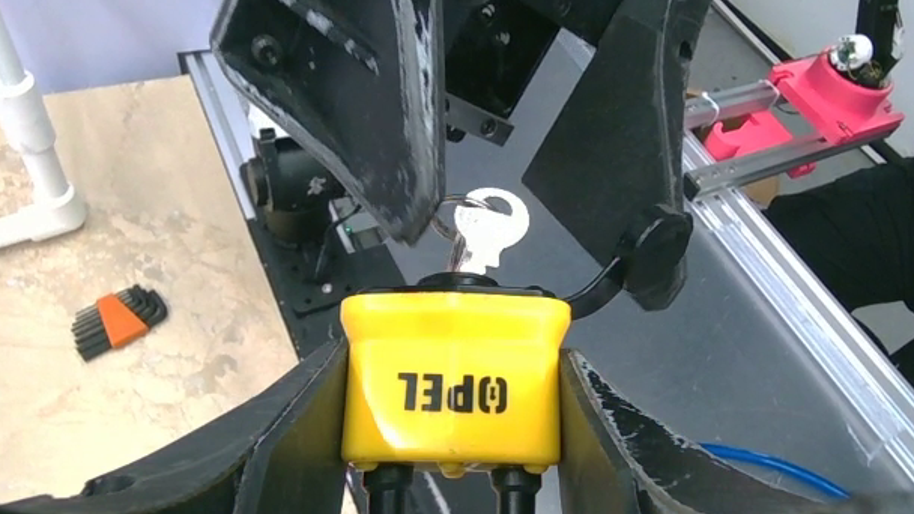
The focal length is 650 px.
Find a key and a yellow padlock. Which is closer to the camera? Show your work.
Key: pixel (490, 230), depth ~ 14.8 cm
Yellow padlock: pixel (454, 347), depth ~ 12.5 cm
Compare the depths: 12.5 < 14.8
Closer to the camera: yellow padlock
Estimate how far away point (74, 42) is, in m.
0.71
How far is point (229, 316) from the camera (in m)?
0.60
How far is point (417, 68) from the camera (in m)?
0.12
